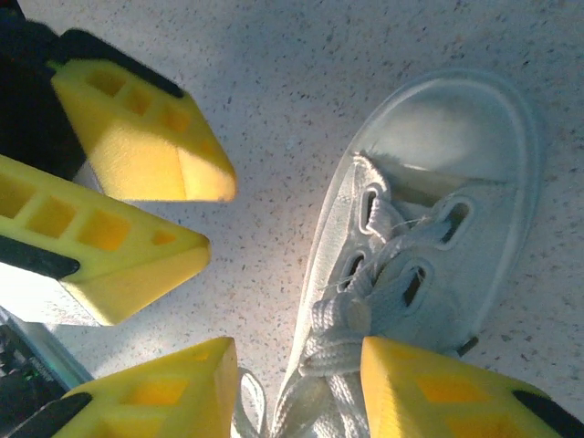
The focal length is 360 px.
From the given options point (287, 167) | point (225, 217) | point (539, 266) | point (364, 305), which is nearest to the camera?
point (364, 305)

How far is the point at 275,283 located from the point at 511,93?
0.574ft

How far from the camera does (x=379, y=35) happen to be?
0.212 meters

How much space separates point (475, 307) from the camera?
0.147 meters

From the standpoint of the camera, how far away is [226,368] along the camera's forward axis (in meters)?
0.082

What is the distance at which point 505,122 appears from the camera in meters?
0.140

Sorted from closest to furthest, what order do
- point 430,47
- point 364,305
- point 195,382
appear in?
point 195,382 → point 364,305 → point 430,47

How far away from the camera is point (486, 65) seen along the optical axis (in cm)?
18.5

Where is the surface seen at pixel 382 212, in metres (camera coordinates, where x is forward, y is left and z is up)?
(0.157, -0.039, 0.005)

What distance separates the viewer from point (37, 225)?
8.7 centimetres

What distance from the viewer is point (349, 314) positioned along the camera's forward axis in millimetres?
117

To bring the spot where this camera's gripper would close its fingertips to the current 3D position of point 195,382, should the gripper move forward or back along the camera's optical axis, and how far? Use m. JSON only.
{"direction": "back", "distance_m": 0.026}

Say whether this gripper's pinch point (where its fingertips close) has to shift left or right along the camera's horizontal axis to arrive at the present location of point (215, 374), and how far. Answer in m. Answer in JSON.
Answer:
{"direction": "left", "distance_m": 0.017}

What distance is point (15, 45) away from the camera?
0.345 ft

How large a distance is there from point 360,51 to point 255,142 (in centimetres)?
9.2

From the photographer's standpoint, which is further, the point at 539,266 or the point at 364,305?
the point at 539,266

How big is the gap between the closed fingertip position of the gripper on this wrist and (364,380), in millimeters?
18

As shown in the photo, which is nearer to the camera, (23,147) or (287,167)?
(23,147)

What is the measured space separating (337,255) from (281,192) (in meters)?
0.086

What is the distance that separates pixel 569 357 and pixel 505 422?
0.154 meters

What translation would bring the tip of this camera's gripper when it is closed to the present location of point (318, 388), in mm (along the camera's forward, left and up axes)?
(24, -7, -20)

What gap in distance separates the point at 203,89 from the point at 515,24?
209mm

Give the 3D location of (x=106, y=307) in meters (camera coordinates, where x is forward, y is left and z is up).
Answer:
(0.096, 0.050, -0.023)

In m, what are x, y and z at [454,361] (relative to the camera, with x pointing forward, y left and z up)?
(0.074, -0.034, -0.029)

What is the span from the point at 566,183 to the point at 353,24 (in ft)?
0.489

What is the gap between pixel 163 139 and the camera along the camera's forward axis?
0.114 meters

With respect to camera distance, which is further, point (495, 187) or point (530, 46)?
point (530, 46)
